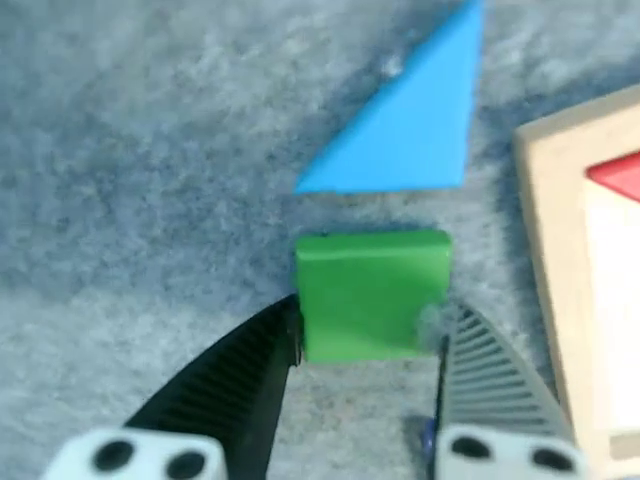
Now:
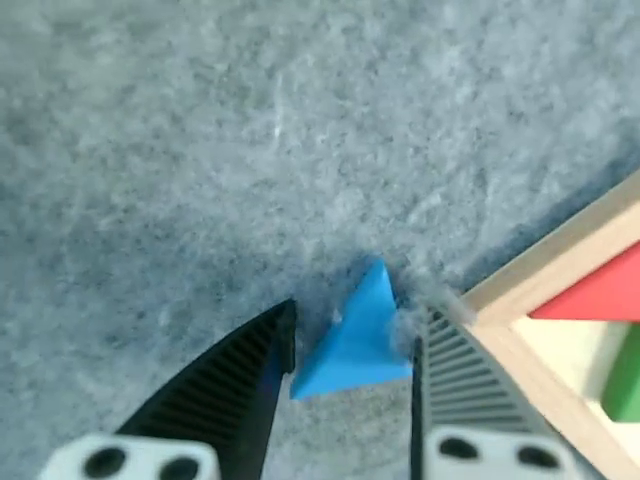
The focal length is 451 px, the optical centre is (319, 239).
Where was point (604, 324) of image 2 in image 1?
out of view
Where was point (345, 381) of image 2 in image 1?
[356, 175]
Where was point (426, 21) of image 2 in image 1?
out of view
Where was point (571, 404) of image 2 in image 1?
[579, 308]
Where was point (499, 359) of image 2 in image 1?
[547, 212]
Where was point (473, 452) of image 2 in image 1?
on the gripper
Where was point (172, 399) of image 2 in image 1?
on the gripper
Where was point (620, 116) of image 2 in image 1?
out of view
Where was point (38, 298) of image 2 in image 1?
out of view
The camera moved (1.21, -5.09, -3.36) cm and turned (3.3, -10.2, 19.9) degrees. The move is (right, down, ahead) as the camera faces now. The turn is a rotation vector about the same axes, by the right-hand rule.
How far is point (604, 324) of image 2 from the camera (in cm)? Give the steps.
Match in image 1: out of view, so can't triangulate
Estimated depth ≈ 12.4 cm
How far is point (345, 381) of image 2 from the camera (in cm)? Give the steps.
Match in image 1: (356, 175)
Lens distortion: small
With the camera's turn undone = (356, 175) rotated by (-3.3, 10.2, -19.9) degrees = (416, 177)
Disparity in y = 177 - 381 = -204 px
Pixels from centre = 177 - 239 = -62 px
Depth = (focal length × move down - pixels from centre × move ahead) / disparity = (451 × (-5.09) - (-62) × (-3.36)) / (-204) = (-2295.59 - 208.32) / (-204) = -2503.91 / (-204) = 12.3 cm
